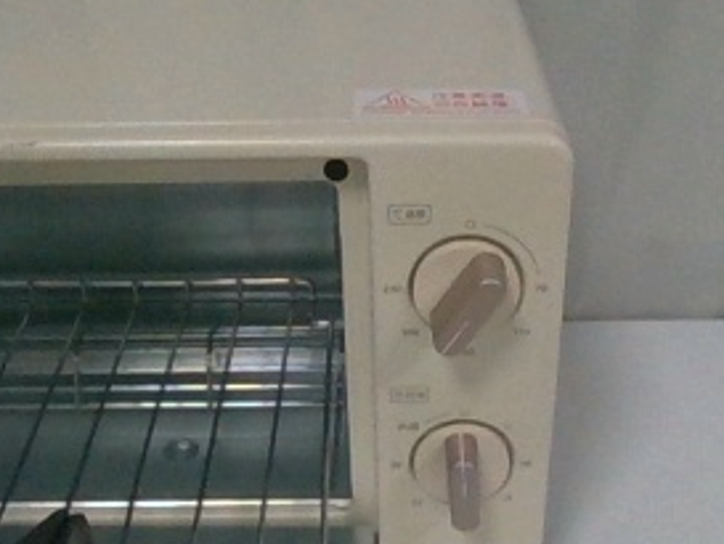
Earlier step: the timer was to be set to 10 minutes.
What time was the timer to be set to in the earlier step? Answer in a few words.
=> 10 minutes
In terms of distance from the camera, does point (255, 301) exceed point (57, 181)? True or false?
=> true
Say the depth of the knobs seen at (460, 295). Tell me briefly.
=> It's 33.2 cm away.
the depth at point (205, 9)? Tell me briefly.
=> It's roughly 43.1 cm from the lens.
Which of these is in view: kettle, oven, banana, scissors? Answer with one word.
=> Oven
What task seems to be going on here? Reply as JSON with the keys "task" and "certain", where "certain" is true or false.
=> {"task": "doing something with a toaster oven", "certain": false}
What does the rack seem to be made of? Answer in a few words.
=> Metal wire
